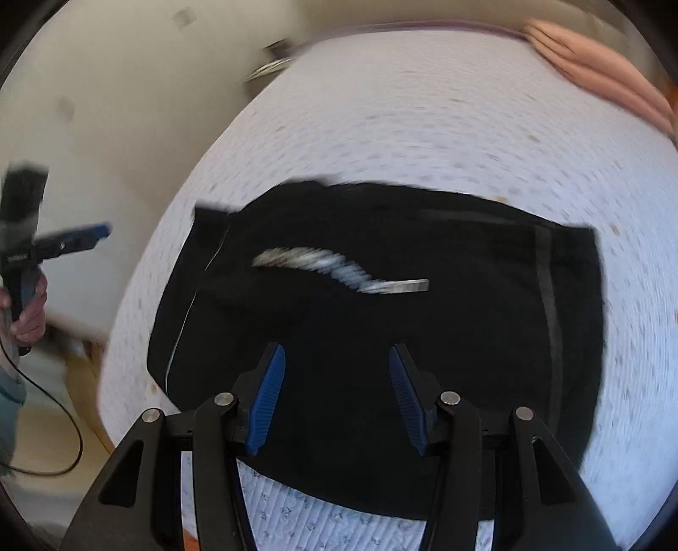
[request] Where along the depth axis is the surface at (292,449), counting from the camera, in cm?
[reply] 22.5 cm
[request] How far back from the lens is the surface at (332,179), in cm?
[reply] 39.0 cm
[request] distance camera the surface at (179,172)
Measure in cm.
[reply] 119.5 cm
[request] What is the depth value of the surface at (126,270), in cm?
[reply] 106.6 cm
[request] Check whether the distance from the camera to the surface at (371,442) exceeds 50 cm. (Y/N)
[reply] N
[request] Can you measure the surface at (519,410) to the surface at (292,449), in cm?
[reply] 23.1 cm
